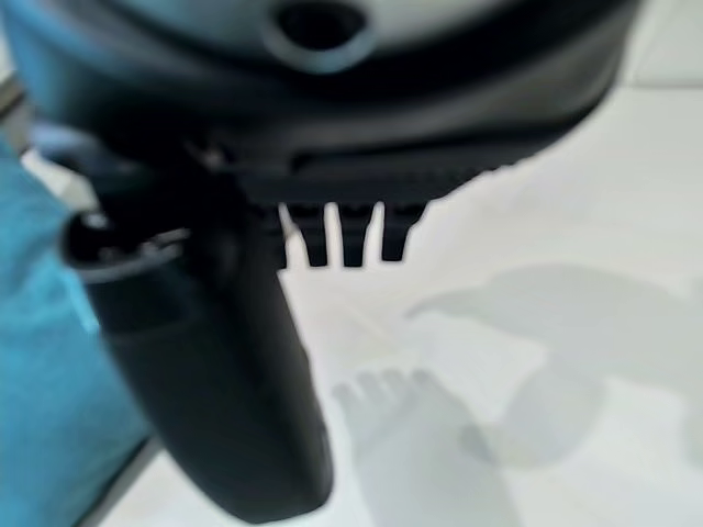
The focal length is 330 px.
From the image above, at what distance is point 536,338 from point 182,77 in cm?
24.7

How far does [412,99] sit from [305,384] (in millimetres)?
68

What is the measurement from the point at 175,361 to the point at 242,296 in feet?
0.057

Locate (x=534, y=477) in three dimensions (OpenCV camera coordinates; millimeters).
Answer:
(104, 114, 187)

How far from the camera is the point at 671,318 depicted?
19.4cm

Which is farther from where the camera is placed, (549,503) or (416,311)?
(416,311)

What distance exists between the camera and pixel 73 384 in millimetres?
275

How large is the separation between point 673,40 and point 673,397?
0.365 meters

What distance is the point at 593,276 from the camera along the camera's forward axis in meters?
0.231

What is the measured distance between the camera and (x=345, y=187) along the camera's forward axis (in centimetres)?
6.5

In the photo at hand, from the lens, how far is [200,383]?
2.63 inches

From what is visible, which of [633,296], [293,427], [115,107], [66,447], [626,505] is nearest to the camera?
[115,107]

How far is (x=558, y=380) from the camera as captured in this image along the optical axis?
20.6 centimetres

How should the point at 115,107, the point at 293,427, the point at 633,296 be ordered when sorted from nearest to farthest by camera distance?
the point at 115,107
the point at 293,427
the point at 633,296

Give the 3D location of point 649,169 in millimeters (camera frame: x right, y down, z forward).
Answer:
(232, -82, 254)

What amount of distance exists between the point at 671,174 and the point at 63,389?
505mm

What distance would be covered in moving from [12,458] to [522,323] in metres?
0.433

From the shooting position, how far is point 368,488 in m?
0.230

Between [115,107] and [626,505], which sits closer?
[115,107]

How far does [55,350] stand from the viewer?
10.80 inches

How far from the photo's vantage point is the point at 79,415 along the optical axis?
277 millimetres

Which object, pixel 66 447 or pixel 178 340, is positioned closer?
pixel 178 340

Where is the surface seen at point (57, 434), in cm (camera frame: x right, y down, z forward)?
(-24.5, 13.3, 27.7)
